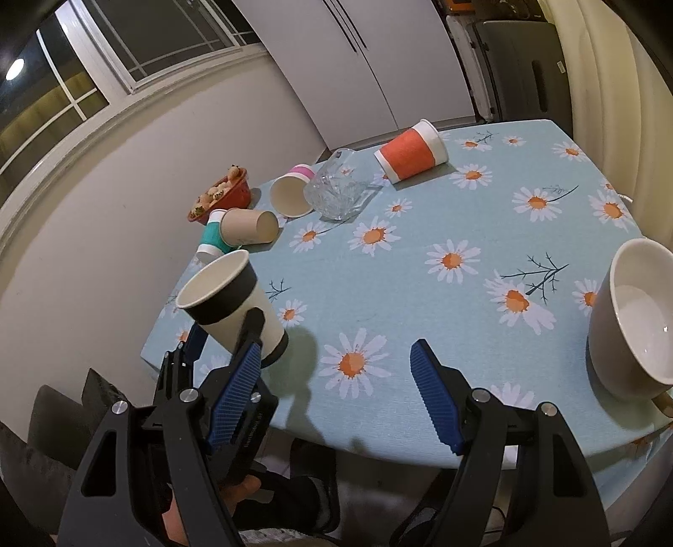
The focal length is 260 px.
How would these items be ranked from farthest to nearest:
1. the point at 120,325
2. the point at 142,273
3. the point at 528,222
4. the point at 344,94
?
the point at 344,94, the point at 142,273, the point at 120,325, the point at 528,222

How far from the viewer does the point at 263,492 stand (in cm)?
19.1

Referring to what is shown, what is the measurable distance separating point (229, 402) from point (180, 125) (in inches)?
41.95

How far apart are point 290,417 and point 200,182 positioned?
3.043 ft

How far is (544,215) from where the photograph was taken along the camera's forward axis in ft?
0.65

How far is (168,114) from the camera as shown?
2.215ft

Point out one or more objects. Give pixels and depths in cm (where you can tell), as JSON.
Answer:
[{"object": "pink cup", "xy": [292, 192], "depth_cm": 38.7}, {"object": "glass", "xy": [337, 192]}, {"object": "red bowl", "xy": [226, 200], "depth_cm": 50.1}, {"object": "orange cup", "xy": [410, 154], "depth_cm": 30.1}, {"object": "teal cup", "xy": [210, 238], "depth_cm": 41.9}, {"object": "beige mug", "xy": [631, 320]}]

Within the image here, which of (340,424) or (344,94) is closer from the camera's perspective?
(340,424)

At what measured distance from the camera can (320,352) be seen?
0.24 metres

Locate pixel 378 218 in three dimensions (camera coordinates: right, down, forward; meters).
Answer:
(0.058, -0.078, 0.319)

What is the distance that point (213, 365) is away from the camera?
29.3 centimetres

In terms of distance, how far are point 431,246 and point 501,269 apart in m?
0.08

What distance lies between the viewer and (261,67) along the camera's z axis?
3.549ft

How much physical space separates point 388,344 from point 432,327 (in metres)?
0.04

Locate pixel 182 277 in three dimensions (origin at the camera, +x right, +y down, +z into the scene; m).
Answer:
(-0.341, -0.006, 0.517)

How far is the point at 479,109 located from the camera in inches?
41.16

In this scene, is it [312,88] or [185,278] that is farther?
[312,88]

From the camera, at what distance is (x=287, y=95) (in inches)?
50.82
